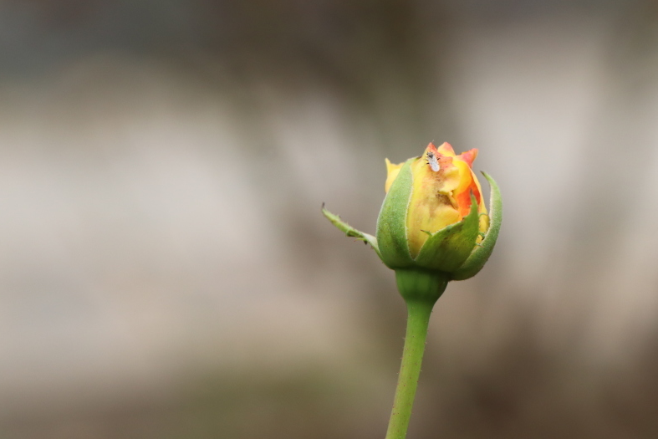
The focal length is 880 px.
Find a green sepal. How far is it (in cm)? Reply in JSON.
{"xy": [487, 239], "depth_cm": 13.9}
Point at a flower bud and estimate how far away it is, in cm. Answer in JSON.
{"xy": [434, 216], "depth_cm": 14.0}
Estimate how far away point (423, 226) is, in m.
0.14
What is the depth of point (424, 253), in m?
0.14
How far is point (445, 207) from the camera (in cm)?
14.1
